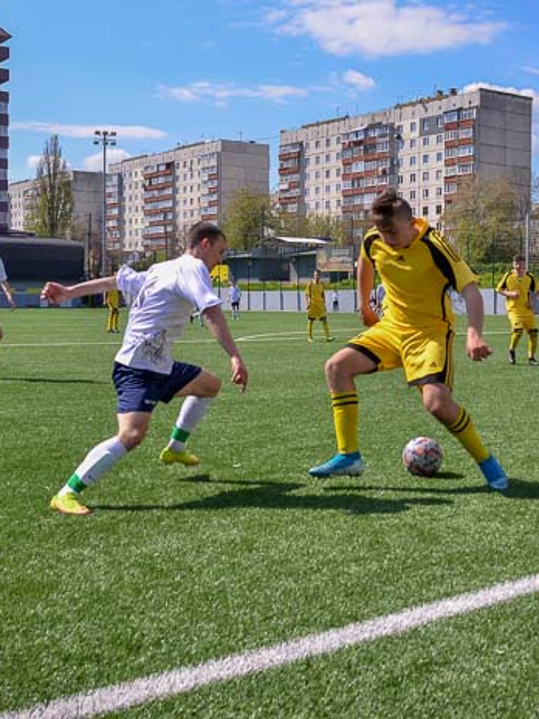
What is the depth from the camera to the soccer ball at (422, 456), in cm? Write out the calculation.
Edge pixels: (401, 456), (442, 456)
True size across the line of sight ≈ 28.6 cm
Size in pixels = 442 - 401 = 41 px
Focal length ≈ 900 px
Distance = focal length × true size / size in pixels = 900 × 28.6 / 41 = 627.8 cm
